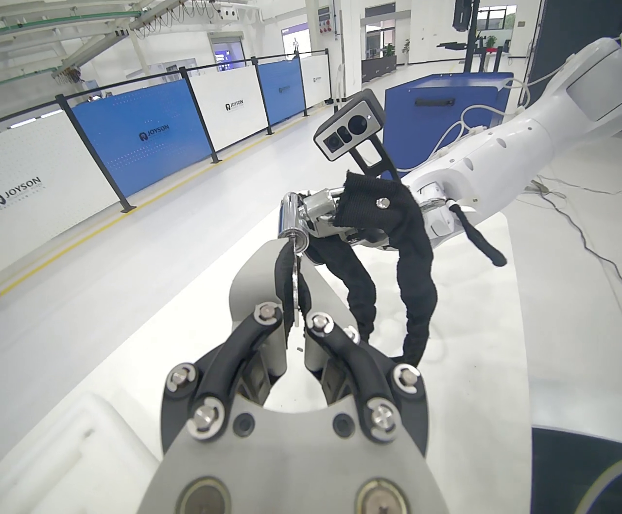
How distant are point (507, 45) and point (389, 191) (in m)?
6.84

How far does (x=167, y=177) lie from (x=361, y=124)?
3.50 meters

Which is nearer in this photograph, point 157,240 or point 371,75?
point 157,240

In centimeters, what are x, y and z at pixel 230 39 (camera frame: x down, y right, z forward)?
(-481.6, -145.3, 476.8)

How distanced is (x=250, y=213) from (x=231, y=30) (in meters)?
5.38

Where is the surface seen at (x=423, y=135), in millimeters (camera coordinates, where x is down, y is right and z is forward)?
(-509, 510, 915)

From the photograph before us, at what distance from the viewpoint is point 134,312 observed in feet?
4.44

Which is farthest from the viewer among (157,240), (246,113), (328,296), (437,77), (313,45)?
(313,45)

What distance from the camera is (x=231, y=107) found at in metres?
3.48

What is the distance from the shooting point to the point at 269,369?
3.64 inches

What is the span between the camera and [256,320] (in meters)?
0.09

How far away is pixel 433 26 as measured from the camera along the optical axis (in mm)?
4505

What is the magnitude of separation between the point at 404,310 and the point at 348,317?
32.8cm

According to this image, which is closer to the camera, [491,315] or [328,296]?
[328,296]

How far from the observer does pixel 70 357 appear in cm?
118.5

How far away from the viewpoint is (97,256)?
75.51 inches

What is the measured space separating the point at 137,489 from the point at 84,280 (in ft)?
6.80

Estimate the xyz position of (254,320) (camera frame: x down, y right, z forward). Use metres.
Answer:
(0.022, -0.016, 0.087)

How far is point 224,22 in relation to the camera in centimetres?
458.4

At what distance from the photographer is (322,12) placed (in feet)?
13.28

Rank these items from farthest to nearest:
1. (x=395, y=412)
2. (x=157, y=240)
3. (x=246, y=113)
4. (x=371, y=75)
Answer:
(x=371, y=75), (x=246, y=113), (x=157, y=240), (x=395, y=412)

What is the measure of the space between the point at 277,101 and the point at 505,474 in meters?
5.05

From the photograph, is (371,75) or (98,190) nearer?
(98,190)
